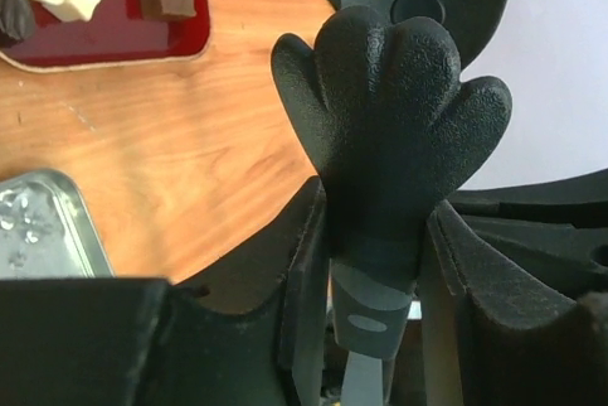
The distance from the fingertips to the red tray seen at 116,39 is 24.6 cm.
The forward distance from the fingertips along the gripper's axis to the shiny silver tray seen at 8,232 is 4.2 cm.
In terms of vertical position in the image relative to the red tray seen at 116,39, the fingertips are further down.
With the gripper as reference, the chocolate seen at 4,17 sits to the left.
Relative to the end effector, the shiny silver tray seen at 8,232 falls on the left.
